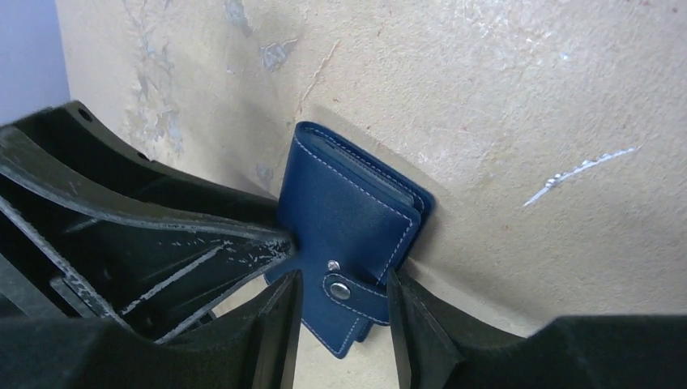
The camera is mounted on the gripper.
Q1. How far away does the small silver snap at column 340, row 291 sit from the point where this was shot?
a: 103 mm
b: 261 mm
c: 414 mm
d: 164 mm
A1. d

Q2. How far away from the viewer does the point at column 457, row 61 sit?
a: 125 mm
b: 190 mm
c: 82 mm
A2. a

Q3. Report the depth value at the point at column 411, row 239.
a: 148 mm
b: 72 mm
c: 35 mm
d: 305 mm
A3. a

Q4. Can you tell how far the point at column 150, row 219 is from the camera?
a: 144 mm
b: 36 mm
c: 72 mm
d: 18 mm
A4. a

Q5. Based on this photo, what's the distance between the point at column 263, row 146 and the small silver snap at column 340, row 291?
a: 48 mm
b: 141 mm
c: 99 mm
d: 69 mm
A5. c

